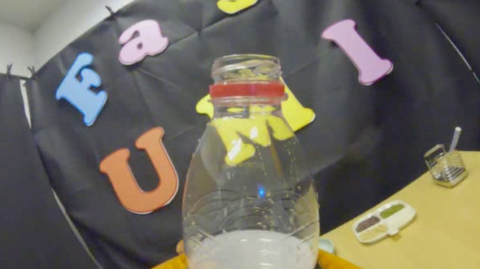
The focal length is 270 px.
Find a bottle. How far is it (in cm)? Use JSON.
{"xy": [251, 201], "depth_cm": 9.8}
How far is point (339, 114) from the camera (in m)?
0.85
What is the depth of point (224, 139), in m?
0.10
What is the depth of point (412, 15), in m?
0.85
